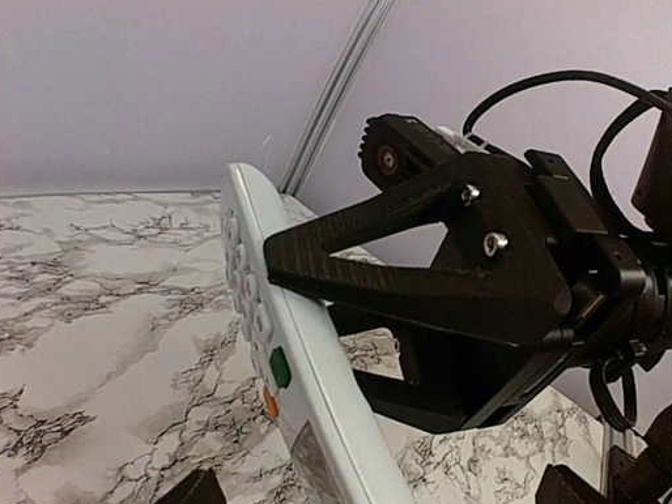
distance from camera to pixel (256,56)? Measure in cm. Around 64.4 cm.
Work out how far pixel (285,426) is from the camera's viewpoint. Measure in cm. I'd say 11.2 cm.
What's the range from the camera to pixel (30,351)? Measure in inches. It's roughly 10.9 in from the lens.
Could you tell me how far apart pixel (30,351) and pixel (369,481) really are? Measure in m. It's about 0.307 m.
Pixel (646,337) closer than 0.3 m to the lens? yes
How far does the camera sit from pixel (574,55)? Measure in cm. Looks like 58.3 cm.
